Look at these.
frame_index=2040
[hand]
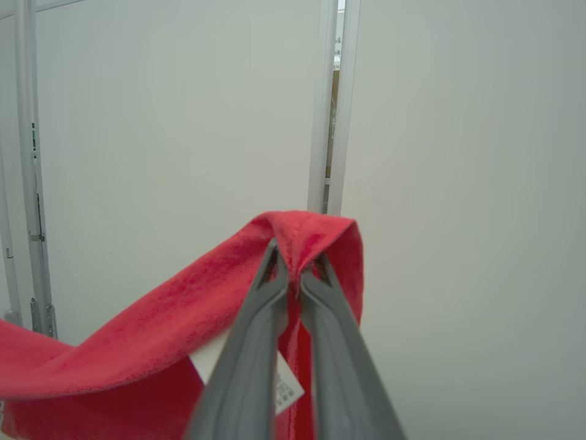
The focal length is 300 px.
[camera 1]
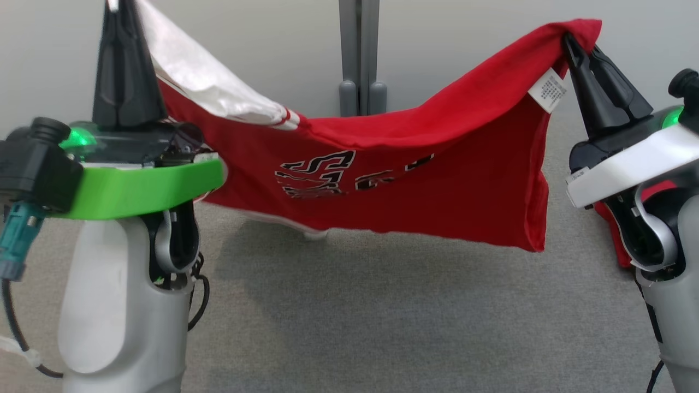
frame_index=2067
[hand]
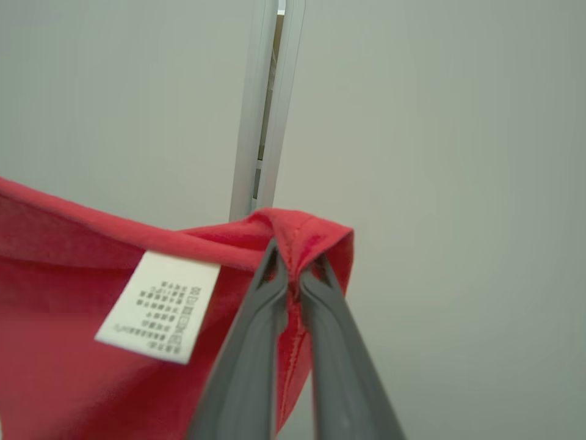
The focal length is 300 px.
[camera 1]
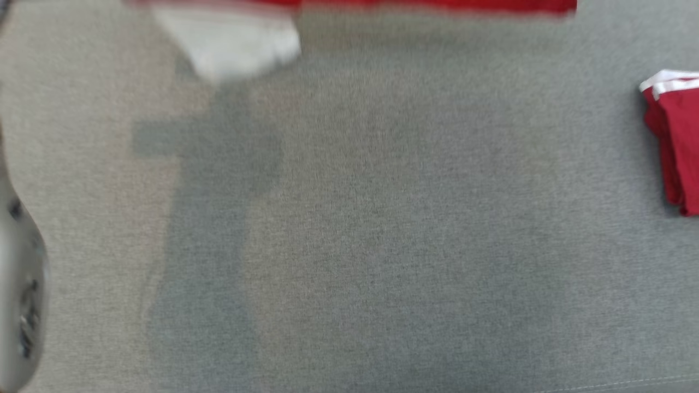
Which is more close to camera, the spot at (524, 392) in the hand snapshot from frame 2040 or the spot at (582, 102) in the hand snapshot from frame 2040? spot at (582, 102) in the hand snapshot from frame 2040
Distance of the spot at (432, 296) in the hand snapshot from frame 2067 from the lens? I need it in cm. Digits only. 53.6
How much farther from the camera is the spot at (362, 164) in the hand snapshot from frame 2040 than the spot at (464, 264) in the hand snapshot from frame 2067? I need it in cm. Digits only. 15.3
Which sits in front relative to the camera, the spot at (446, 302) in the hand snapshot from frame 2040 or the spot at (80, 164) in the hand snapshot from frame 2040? spot at (446, 302) in the hand snapshot from frame 2040
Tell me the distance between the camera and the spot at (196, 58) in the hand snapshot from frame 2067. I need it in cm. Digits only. 52.7
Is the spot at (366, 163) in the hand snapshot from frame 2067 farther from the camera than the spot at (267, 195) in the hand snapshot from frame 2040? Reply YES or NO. NO
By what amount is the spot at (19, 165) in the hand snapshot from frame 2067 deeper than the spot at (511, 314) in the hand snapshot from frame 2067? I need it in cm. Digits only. 11.9
